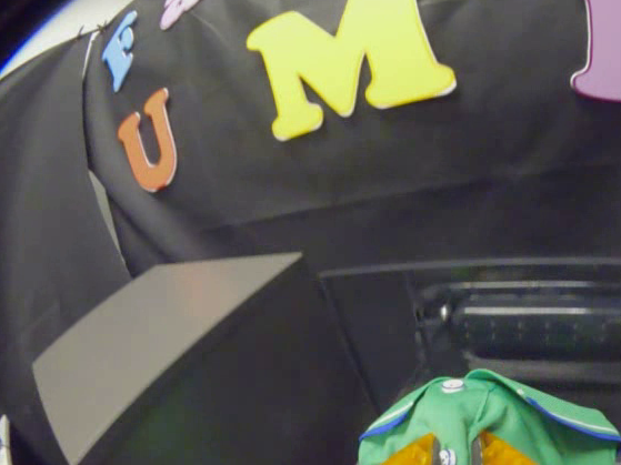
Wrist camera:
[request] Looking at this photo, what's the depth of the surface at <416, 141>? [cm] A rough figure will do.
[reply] 58 cm.
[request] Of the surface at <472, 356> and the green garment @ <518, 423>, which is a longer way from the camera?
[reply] The surface at <472, 356>.
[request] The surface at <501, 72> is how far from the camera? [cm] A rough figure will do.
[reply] 46 cm.
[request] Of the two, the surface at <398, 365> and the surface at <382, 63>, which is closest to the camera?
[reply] The surface at <398, 365>.
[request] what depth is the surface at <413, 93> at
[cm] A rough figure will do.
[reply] 53 cm.
